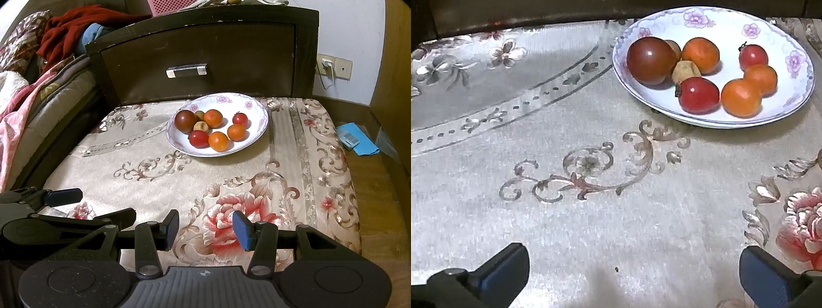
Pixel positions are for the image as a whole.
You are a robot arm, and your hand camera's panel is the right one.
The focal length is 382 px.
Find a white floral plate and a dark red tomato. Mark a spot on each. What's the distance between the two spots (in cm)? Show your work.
White floral plate: pixel (792, 105), depth ≈ 28.2 cm
Dark red tomato: pixel (651, 60), depth ≈ 29.7 cm
Difference across the image ≈ 11.7 cm
Depth difference = 29.7 - 28.2 = 1.5 cm
Distance = √(difference across the image² + depth difference²) = √(11.7² + 1.5²) = 11.8 cm
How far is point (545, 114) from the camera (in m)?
0.320
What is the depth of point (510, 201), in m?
0.262
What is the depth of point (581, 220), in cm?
25.3
